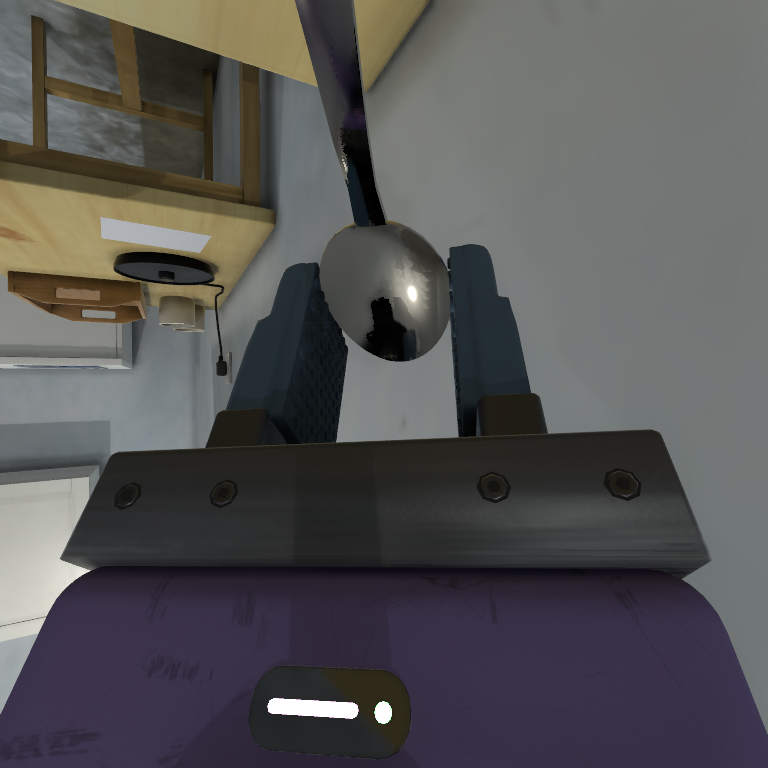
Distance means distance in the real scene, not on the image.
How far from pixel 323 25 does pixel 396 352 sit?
3.46 inches

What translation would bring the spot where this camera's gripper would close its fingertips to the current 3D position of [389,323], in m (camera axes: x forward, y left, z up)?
(0.006, 0.001, -0.005)

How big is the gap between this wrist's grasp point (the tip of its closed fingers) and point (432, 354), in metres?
0.138

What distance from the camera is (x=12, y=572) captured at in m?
1.932

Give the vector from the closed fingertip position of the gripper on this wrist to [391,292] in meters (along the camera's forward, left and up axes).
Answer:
(-0.002, 0.000, 0.003)

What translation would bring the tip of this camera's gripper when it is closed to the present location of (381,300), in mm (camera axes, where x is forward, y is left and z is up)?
(0, 3, 1)

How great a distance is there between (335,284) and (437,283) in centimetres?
2.9

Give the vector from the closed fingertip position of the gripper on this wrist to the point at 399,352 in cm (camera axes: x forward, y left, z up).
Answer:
(1.1, -0.3, -1.4)

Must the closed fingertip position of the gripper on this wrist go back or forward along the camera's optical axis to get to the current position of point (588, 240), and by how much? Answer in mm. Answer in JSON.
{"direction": "forward", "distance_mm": 37}

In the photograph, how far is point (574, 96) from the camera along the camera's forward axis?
0.560 feet

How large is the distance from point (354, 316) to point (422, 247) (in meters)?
0.035

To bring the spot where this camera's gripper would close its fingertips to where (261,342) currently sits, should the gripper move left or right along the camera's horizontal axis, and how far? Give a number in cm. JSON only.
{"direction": "left", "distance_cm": 3.2}

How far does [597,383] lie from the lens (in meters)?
0.163

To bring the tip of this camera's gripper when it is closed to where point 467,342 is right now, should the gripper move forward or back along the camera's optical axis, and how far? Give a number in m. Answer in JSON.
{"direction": "back", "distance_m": 0.039}

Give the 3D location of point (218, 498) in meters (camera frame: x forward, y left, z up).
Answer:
(0.068, 0.027, -0.019)

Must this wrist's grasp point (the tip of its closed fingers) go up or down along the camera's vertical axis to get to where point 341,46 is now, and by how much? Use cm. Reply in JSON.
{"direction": "up", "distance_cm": 3.2}

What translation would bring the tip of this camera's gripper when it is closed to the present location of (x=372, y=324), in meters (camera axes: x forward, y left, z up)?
(0.006, 0.006, -0.005)

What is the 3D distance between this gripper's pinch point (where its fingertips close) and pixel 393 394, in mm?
185

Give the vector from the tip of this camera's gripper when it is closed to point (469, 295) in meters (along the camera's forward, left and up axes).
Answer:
(-0.032, -0.018, -0.004)

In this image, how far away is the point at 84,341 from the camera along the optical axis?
184.1cm
